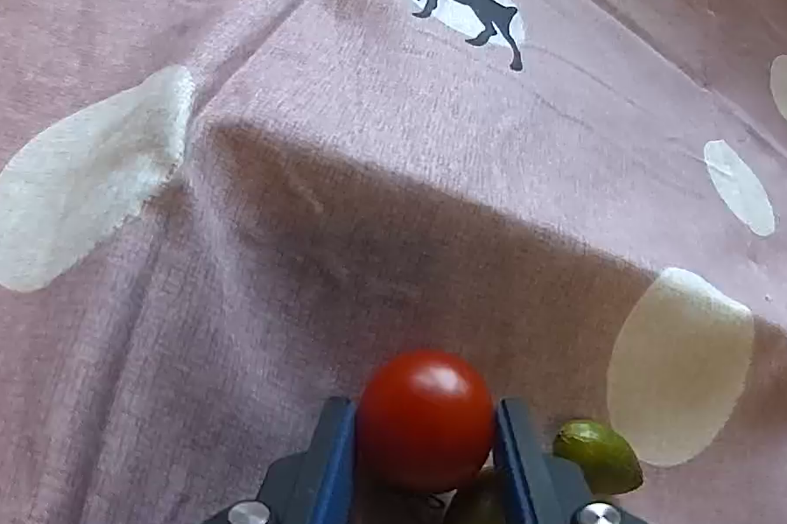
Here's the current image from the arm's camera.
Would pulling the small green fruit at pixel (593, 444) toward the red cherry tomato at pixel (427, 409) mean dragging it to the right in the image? no
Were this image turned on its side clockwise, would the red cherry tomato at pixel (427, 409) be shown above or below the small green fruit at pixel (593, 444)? above
